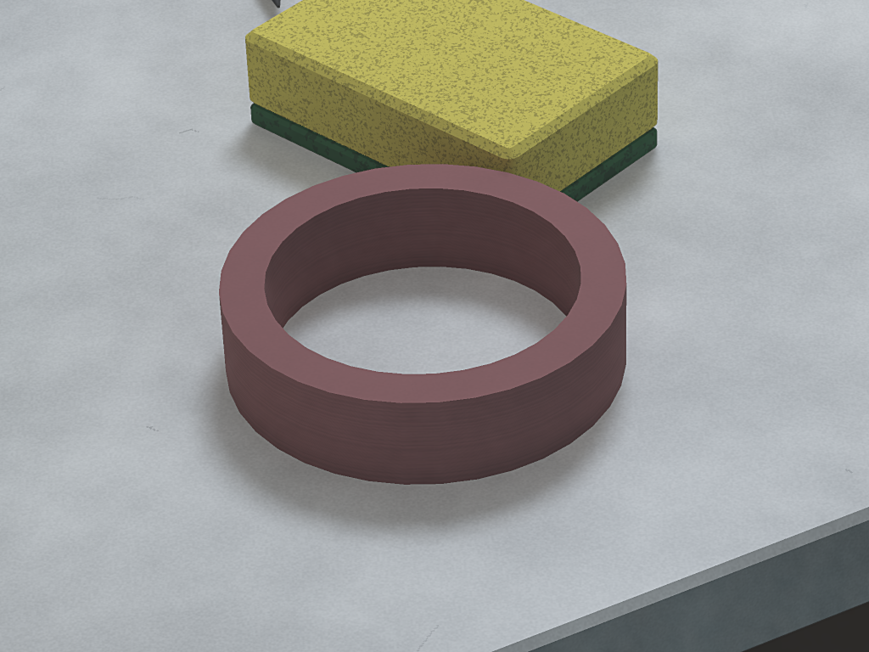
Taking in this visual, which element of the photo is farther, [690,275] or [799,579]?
[690,275]

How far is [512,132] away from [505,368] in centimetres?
9.2

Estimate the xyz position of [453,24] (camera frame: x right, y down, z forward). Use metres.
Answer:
(0.005, -0.080, 0.865)

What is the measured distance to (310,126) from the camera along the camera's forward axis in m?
0.86

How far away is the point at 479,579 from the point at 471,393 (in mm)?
44

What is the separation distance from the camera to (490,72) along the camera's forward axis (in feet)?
2.77

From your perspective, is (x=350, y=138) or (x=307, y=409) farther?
(x=350, y=138)

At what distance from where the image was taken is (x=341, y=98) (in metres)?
0.85

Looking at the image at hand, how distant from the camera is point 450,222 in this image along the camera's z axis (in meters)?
0.82

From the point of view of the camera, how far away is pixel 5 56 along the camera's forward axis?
914 millimetres

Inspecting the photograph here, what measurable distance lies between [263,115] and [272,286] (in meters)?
0.09

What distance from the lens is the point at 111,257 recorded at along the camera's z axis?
0.83 metres

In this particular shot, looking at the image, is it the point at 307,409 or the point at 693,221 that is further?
the point at 693,221

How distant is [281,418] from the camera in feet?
2.50

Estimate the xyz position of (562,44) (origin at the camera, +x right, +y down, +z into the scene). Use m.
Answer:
(0.033, -0.074, 0.855)

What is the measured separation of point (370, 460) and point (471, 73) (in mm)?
134

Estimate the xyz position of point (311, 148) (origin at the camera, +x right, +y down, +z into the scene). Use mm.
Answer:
(-33, -47, 868)

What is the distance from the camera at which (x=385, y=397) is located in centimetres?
74.5

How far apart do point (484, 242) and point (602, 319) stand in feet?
0.20

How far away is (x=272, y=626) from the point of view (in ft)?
2.36

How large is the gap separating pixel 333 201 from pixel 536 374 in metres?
0.09
